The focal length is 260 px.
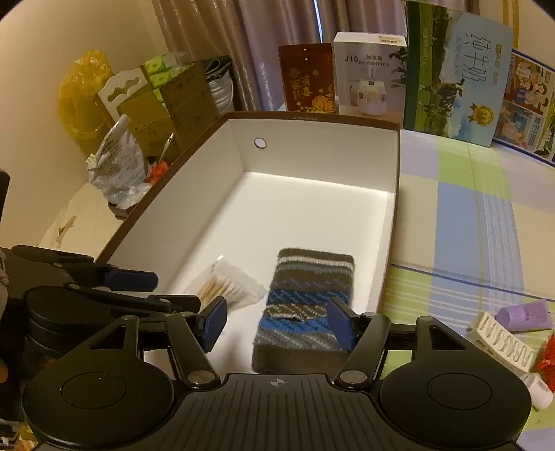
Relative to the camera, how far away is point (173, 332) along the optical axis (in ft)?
0.257

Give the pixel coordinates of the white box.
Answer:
(390, 243)

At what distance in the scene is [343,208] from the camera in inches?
13.32

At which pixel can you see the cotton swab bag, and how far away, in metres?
[227, 286], 0.277 metres

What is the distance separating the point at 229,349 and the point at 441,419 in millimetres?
243

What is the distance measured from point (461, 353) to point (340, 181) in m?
0.329

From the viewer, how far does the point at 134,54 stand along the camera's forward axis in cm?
111.5

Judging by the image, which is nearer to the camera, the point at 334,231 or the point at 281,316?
the point at 281,316

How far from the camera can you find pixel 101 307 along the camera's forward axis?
103 millimetres

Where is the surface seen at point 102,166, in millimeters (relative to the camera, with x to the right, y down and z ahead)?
(-659, -275, 780)

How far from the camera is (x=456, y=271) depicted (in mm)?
256

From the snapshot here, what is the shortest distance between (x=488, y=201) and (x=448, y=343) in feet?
1.215

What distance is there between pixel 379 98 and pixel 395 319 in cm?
39.2

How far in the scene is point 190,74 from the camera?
93.3 centimetres

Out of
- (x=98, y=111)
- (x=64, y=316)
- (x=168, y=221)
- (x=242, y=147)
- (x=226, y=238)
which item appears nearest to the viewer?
(x=64, y=316)

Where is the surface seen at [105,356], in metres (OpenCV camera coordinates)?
(-0.048, 0.033, 0.055)

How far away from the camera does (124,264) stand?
23.3 centimetres

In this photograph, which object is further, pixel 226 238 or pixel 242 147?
pixel 242 147

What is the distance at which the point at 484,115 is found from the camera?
1.079ft

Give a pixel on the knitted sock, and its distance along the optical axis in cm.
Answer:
(305,305), 24.7 cm
